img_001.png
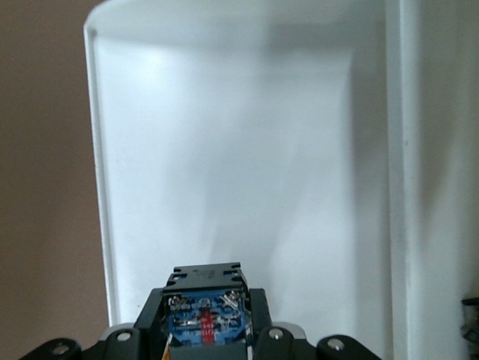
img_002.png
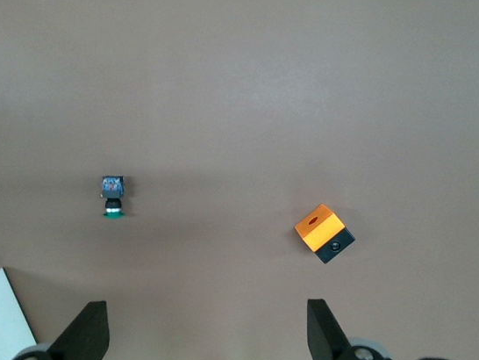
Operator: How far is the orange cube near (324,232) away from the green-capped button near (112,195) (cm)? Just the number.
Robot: 38.7
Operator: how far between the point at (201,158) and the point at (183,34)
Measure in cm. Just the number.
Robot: 22.6
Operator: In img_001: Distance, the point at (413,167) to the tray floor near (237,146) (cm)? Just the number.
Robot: 11.2
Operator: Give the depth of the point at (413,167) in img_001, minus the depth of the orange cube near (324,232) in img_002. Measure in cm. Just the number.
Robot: -38.1
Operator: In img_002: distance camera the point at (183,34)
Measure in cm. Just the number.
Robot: 60.5
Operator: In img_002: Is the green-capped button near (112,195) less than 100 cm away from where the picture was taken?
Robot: Yes
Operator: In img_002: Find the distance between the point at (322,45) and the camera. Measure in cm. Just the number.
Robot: 61.7
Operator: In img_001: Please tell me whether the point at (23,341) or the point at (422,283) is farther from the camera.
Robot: point at (23,341)
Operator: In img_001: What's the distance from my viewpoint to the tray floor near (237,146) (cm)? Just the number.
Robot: 22.3
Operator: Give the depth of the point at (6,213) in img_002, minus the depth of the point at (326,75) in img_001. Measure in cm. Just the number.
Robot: 42.3
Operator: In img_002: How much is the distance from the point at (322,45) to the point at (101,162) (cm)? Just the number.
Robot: 46.4
